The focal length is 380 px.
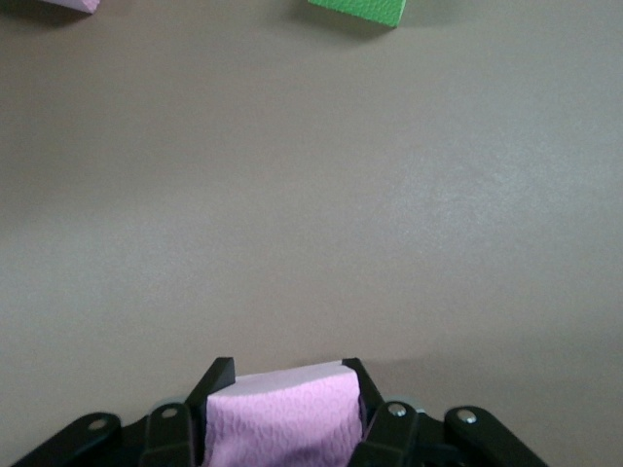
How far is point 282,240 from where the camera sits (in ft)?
0.708

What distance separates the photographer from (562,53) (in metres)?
0.226

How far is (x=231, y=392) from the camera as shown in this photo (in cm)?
12.9

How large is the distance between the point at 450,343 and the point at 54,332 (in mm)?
222

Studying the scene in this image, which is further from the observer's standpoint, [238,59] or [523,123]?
[238,59]

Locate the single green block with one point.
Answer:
(360, 7)

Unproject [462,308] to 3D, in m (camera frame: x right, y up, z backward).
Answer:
(0.080, -0.040, -0.202)

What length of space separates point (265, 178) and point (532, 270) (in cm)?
15.8

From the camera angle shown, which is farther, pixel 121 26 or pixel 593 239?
pixel 121 26

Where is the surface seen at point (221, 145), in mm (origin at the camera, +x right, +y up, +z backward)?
(-56, 55, -229)

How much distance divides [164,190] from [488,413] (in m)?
0.200

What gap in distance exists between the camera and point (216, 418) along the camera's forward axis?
0.403 ft

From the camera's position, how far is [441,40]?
0.765 feet

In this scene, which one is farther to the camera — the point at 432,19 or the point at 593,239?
the point at 432,19

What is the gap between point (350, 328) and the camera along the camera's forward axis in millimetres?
204

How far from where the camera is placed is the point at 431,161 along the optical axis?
0.718 feet

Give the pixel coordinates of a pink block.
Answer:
(283, 419)

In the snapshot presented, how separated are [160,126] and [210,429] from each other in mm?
184

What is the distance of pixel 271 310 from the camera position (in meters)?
0.209
